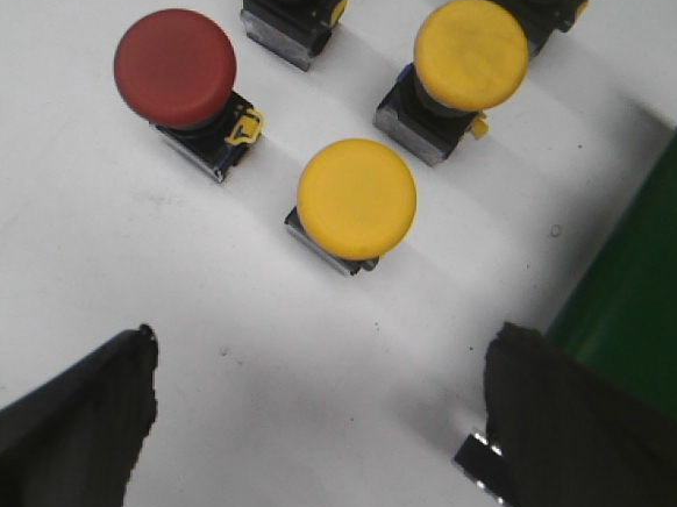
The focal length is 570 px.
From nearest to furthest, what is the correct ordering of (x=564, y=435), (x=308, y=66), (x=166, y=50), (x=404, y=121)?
(x=564, y=435) → (x=166, y=50) → (x=404, y=121) → (x=308, y=66)

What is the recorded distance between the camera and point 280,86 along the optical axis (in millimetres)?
256

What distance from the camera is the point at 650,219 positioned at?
194 millimetres

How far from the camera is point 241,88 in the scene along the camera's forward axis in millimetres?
255

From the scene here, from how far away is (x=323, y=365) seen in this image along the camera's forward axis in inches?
9.65

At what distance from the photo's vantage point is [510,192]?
261 millimetres

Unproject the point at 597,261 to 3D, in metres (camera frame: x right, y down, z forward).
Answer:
(0.088, 0.002, 0.198)

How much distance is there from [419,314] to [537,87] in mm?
120

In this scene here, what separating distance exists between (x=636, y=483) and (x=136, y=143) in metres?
0.23

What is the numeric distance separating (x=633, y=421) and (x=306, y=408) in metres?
0.18

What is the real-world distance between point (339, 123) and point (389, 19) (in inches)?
2.21

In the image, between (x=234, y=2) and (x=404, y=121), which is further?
(x=234, y=2)

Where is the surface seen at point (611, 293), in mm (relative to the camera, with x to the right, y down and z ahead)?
(88, 13, 189)

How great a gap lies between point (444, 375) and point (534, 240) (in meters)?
0.07

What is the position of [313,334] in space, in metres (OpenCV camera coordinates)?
(-0.011, 0.035, 0.246)

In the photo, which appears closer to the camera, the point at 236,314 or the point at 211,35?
the point at 211,35

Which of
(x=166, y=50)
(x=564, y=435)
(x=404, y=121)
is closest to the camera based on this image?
(x=564, y=435)

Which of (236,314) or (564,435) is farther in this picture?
(236,314)

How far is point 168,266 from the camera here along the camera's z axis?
0.798ft

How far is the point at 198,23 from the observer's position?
0.586 ft

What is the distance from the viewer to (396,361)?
9.77 inches

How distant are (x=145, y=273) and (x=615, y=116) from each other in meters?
0.23

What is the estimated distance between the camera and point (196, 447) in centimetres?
23.7
